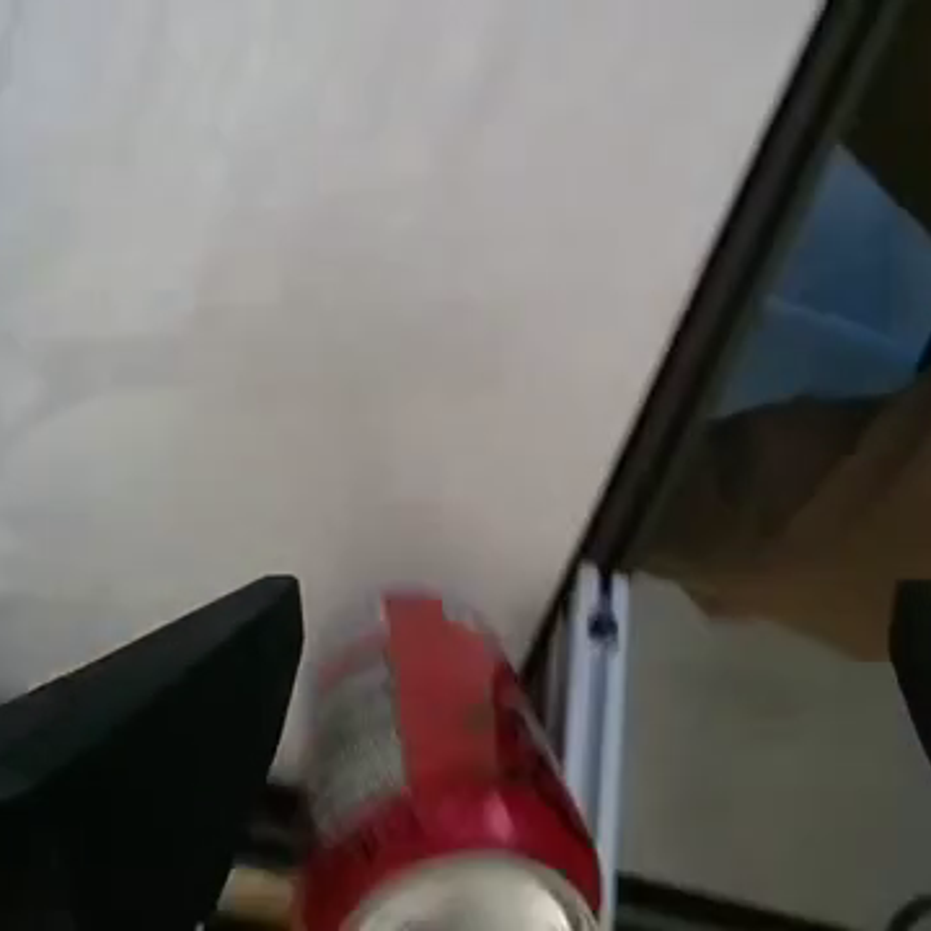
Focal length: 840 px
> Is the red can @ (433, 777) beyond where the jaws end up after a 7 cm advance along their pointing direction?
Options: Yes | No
No
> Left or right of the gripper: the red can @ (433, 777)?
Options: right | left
left
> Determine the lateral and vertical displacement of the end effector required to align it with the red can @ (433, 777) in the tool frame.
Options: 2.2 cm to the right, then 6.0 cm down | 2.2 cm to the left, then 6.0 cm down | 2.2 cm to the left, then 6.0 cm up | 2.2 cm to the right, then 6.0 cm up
2.2 cm to the left, then 6.0 cm down
